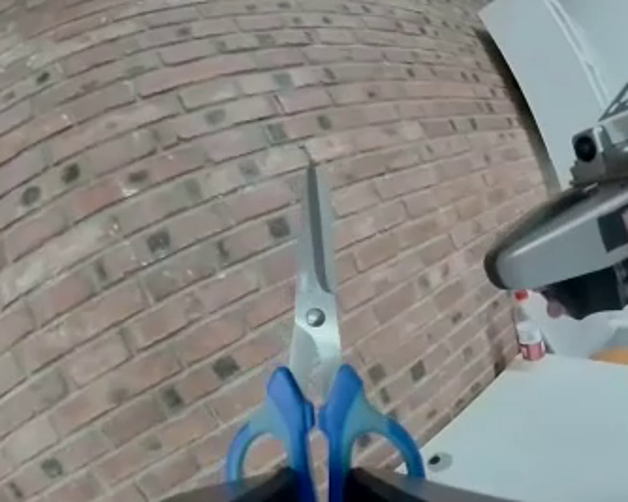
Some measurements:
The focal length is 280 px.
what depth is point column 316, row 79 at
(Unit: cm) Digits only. 63.4
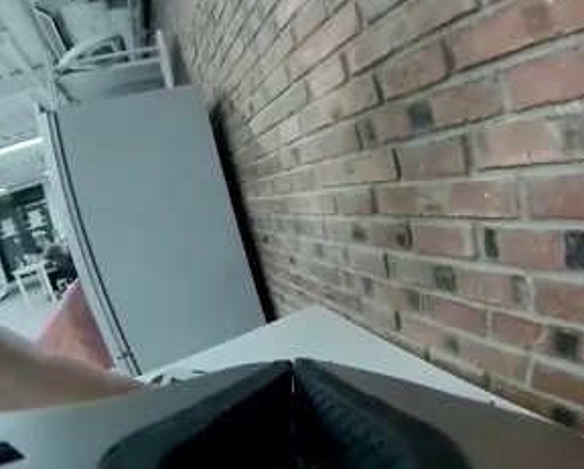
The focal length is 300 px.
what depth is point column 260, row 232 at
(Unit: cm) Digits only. 110.3
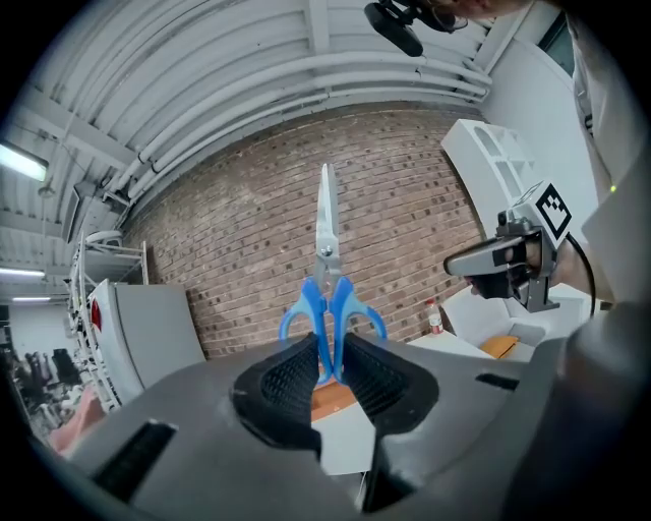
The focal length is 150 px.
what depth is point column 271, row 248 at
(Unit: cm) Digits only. 89.9
